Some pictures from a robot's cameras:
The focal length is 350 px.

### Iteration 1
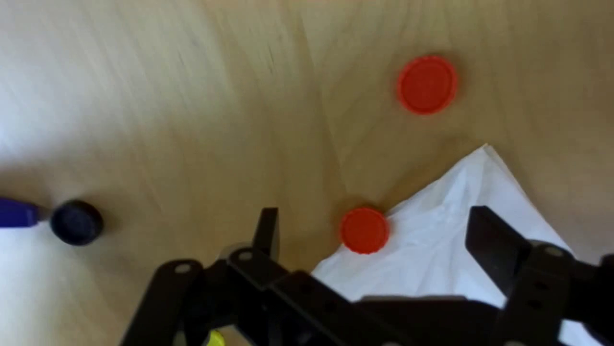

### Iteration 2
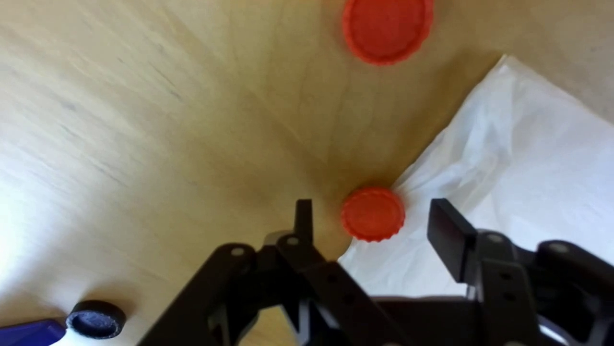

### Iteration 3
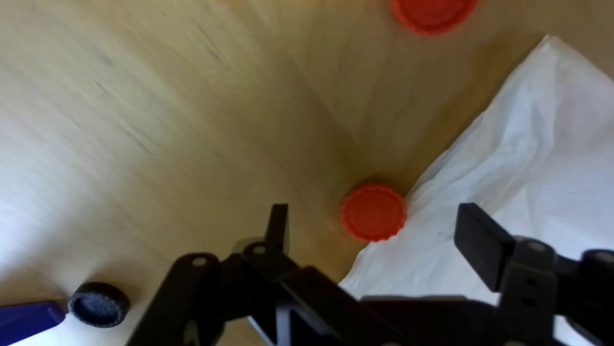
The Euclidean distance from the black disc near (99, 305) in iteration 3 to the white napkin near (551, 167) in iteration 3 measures 25.4 centimetres.
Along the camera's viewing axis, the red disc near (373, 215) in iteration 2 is 17.9 centimetres out.
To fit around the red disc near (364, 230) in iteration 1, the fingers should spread 3.2 centimetres.
